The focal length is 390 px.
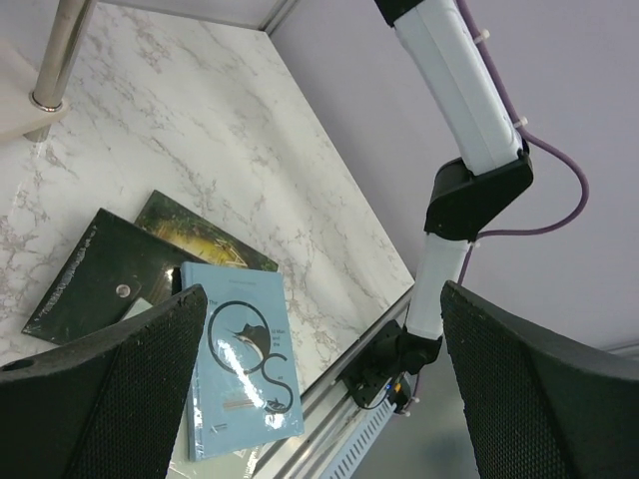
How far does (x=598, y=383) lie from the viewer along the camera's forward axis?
61 millimetres

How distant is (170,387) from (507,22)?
82.6 centimetres

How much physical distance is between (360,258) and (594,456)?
0.748 m

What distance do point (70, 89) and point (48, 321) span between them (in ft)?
1.088

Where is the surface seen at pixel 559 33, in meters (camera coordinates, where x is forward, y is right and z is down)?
(0.668, 0.405, -0.359)

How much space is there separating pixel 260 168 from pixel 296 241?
153 millimetres

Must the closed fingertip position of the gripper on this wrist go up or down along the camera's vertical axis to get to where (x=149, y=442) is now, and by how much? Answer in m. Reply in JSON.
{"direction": "down", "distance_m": 0.034}

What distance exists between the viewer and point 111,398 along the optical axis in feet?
0.275

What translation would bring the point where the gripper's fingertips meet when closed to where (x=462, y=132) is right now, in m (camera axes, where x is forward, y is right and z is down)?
(0.252, 0.143, -0.131)

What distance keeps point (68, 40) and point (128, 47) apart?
11.92 inches

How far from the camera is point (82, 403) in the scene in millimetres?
74

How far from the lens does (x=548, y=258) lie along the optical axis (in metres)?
0.800

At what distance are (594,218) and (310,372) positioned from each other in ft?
1.972

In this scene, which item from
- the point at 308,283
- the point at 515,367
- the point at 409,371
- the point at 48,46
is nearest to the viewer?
the point at 515,367

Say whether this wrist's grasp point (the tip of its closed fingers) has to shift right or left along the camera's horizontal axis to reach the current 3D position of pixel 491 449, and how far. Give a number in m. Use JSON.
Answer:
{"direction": "right", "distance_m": 0.045}

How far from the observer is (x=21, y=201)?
16.99 inches

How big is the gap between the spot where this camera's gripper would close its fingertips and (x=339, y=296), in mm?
578

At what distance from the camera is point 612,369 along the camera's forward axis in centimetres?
6.6

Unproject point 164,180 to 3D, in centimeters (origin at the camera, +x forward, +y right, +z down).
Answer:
(57.0, -23.6, -8.9)

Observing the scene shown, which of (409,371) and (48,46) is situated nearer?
(48,46)

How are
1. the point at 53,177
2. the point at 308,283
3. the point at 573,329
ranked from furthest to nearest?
the point at 573,329, the point at 308,283, the point at 53,177

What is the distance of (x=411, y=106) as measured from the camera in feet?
2.762

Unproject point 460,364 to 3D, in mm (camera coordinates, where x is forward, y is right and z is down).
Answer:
(123, 43, 39)

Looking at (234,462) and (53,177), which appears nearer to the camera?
(234,462)

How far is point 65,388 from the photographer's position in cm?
6.9

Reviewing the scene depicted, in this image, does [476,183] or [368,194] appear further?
[368,194]

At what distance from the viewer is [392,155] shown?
2.955 ft
